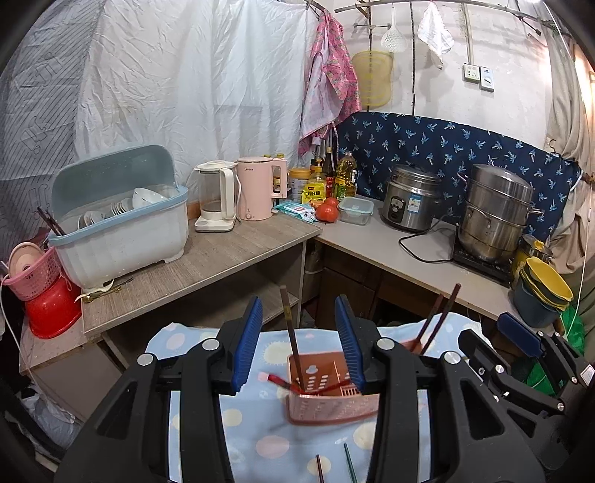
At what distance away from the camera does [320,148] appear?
1221 mm

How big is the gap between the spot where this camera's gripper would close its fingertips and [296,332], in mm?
363

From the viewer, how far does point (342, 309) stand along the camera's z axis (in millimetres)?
107

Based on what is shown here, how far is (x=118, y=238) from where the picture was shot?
1.351ft

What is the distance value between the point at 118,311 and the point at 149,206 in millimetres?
258

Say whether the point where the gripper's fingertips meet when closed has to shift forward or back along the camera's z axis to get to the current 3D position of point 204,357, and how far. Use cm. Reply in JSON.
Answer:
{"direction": "back", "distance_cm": 6.3}

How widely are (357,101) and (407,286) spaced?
1.04 meters

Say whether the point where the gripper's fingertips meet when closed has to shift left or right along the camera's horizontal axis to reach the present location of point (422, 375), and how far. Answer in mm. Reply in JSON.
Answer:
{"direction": "right", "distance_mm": 45}

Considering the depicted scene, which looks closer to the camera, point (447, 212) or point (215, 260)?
point (215, 260)

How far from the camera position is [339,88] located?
1.01 metres

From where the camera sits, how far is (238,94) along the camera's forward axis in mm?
799

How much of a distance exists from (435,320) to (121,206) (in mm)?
909

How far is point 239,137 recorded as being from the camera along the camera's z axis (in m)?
0.90

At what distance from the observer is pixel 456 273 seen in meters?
0.64

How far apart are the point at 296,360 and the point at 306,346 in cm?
18.7

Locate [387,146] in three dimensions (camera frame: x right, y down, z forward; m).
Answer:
(0.492, -0.522, 1.113)

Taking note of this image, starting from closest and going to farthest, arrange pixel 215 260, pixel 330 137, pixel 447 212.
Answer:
pixel 215 260
pixel 447 212
pixel 330 137

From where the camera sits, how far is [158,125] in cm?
59.5

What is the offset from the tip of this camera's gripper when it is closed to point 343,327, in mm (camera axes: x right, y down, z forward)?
(22, 7, -28)

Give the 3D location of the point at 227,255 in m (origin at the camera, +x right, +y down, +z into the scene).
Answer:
(-0.201, 0.042, 0.632)

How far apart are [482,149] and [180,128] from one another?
129.0 centimetres

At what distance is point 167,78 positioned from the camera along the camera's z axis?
0.53 meters

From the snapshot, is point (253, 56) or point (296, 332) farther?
point (253, 56)

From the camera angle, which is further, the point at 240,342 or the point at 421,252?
the point at 421,252

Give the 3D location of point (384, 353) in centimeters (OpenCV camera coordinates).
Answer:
(3.1, 4.0, 7.0)

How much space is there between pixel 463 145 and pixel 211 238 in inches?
46.44

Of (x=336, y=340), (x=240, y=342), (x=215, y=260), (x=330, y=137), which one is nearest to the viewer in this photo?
(x=240, y=342)
